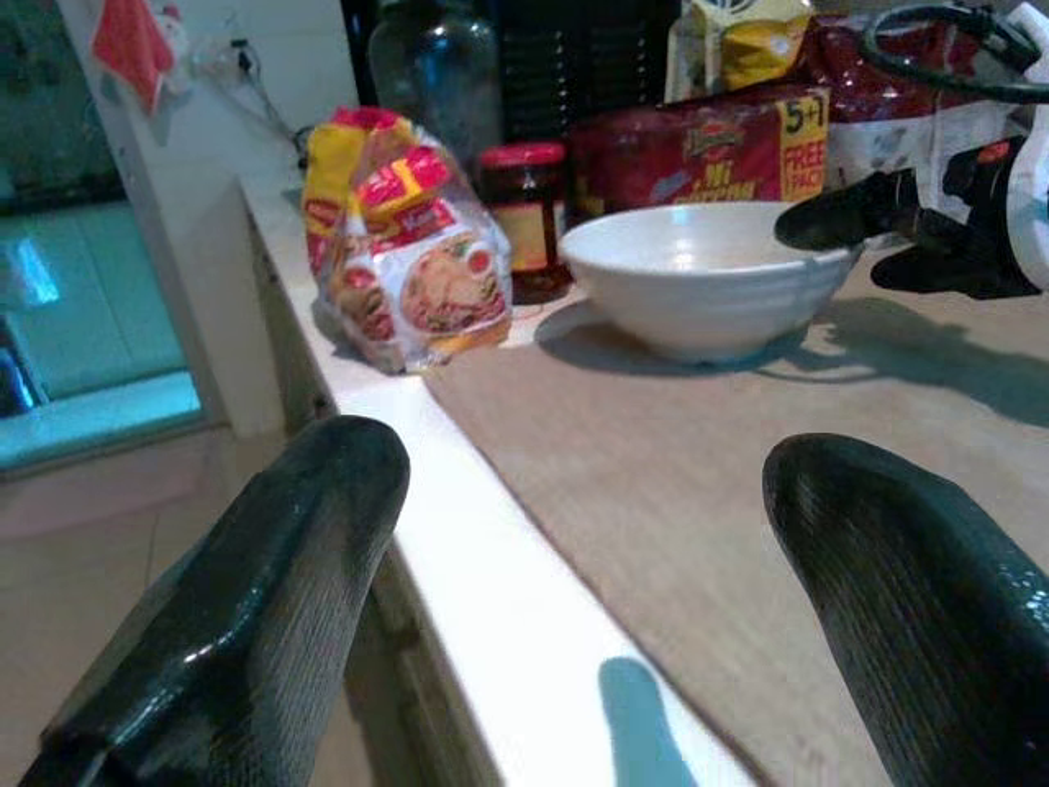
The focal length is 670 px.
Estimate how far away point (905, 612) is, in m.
0.07
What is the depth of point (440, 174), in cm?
37.4
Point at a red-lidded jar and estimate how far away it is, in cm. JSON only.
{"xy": [522, 176], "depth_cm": 45.2}
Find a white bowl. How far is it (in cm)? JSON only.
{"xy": [730, 299], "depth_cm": 29.9}
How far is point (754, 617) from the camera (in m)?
0.20
